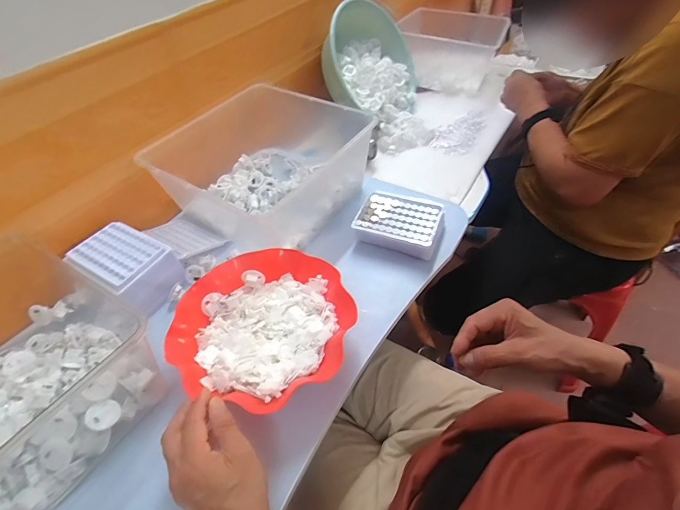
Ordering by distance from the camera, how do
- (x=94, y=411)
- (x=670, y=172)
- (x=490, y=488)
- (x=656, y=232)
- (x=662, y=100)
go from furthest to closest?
(x=656, y=232) > (x=670, y=172) > (x=662, y=100) > (x=94, y=411) > (x=490, y=488)

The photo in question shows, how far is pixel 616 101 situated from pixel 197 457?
762 millimetres

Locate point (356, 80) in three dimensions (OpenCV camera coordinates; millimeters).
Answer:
(39, -418, 864)

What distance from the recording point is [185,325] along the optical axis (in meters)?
0.475

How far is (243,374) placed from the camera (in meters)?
0.419

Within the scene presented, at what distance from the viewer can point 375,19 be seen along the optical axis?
2.884 ft

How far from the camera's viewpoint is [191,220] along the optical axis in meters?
0.672

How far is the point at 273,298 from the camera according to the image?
0.498m

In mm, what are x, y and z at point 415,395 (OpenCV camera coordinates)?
(110, 205, 539)

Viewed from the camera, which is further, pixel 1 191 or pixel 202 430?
pixel 1 191

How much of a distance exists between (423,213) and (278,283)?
258mm

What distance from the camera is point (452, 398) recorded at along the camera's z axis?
1.675ft

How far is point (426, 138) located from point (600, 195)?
0.391 meters

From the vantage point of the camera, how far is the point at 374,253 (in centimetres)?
59.4

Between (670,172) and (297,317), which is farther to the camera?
(670,172)

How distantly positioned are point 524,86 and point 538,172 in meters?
0.201

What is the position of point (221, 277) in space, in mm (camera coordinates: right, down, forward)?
(-168, 31, 521)

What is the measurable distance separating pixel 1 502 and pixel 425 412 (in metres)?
0.480

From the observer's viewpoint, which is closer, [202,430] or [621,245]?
[202,430]

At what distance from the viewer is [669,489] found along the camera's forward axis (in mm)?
233

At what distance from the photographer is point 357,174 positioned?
25.90 inches

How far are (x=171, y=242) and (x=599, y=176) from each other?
2.441 feet

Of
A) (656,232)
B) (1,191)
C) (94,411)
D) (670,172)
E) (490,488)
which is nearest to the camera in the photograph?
(490,488)
